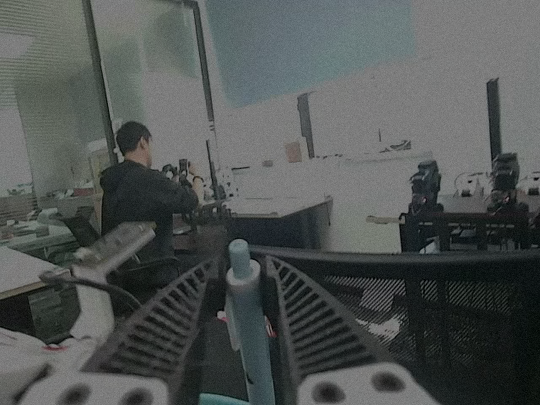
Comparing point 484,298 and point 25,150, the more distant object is point 25,150.
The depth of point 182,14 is 10.2 feet.
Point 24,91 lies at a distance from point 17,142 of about 1.1 feet.
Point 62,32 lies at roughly 8.7 feet from the camera.
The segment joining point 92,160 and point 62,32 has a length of 3.0 feet.
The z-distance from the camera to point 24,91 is 8.4 feet.
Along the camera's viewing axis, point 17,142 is 8.4 feet out.
